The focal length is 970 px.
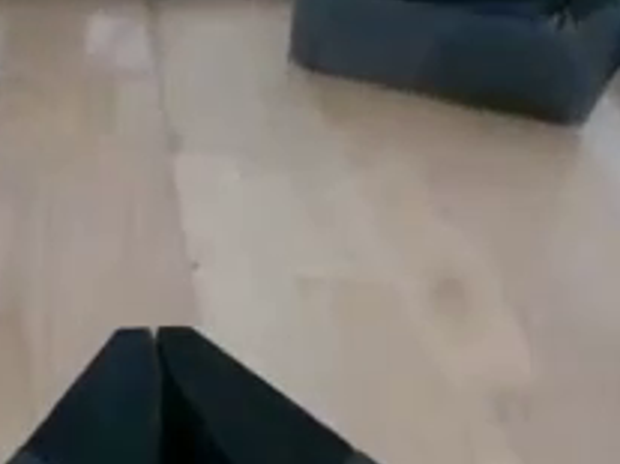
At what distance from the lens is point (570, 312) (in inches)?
18.05

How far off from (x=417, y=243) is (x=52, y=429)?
407mm

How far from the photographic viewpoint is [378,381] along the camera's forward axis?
0.399m

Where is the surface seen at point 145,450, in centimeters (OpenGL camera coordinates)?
(-1.3, -1.7, -7.4)

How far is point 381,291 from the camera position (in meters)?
0.444

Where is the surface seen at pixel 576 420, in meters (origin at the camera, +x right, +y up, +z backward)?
(0.096, -0.071, -0.407)

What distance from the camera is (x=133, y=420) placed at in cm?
7.9

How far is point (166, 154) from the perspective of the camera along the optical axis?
497 mm

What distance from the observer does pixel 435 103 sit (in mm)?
589

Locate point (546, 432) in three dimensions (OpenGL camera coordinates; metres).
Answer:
(0.084, -0.075, -0.398)

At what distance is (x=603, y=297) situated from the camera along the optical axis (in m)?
0.471

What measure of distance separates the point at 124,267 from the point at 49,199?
0.059m

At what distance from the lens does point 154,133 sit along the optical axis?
511 millimetres

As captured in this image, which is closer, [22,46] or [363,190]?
[363,190]

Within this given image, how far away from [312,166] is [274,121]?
44mm

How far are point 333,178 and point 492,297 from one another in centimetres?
10.0

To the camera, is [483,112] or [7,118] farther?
[483,112]

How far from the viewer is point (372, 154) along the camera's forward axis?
532 millimetres

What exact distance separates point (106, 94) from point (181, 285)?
0.539ft

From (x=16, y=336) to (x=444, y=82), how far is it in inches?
12.22
